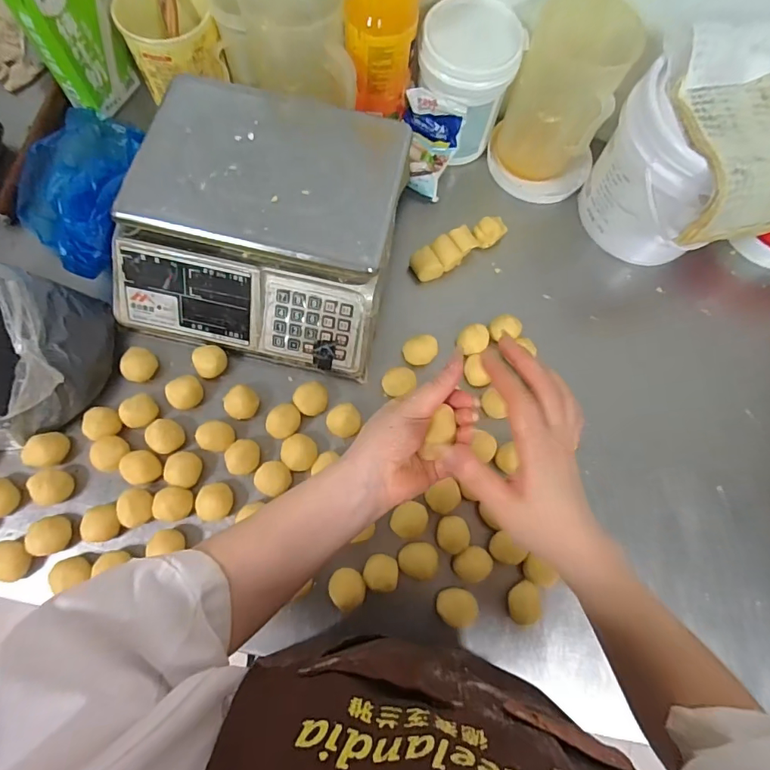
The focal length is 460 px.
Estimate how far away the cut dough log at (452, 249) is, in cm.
66.5
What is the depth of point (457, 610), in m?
0.521
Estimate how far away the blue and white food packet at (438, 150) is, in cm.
66.1
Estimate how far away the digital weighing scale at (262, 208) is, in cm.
58.8
